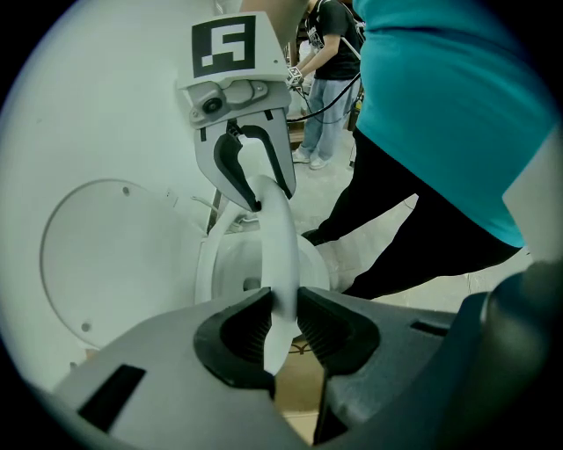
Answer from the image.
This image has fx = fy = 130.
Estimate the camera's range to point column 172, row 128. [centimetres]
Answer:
50.3 cm or so.
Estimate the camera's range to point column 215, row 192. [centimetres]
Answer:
99.2 cm or so.
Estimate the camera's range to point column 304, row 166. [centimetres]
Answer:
117.6 cm or so.
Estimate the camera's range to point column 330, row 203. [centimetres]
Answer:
97.7 cm or so.
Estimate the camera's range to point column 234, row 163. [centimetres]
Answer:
15.1 cm or so.
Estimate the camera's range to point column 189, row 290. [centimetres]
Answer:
31.9 cm or so.
